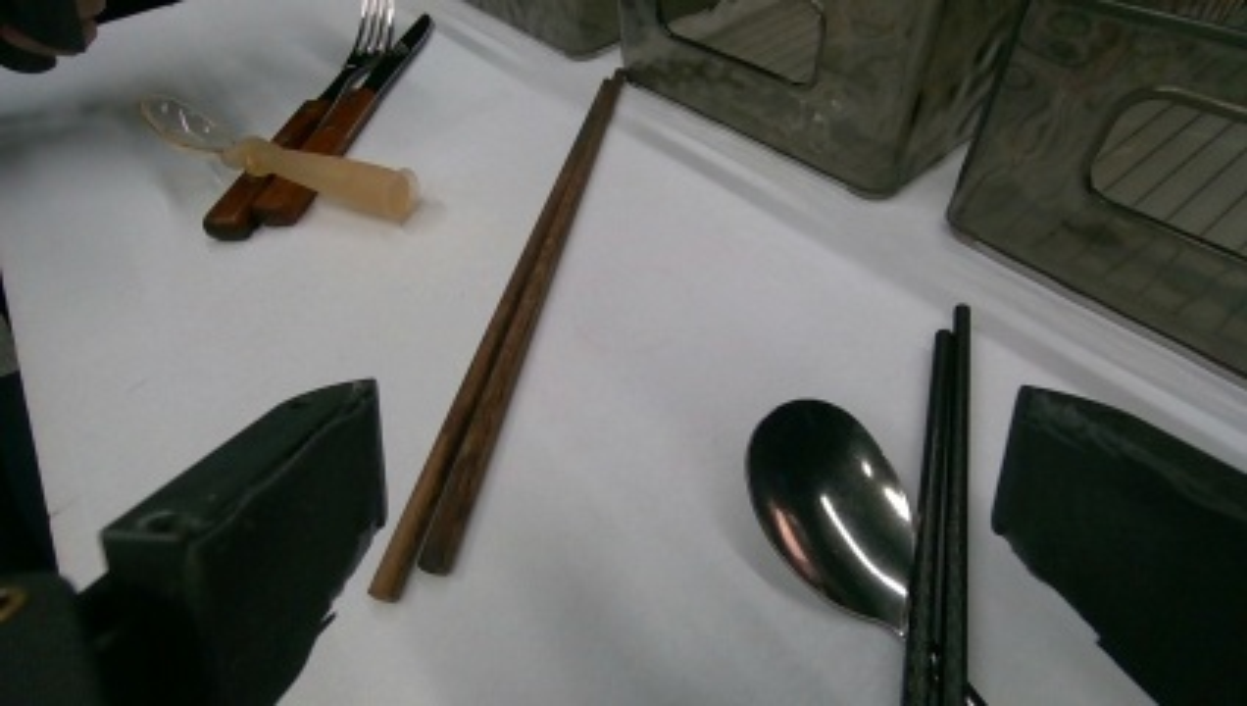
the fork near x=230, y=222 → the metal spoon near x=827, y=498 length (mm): 240
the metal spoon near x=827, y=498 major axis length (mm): 51
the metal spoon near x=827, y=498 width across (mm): 32
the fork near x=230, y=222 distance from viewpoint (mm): 248
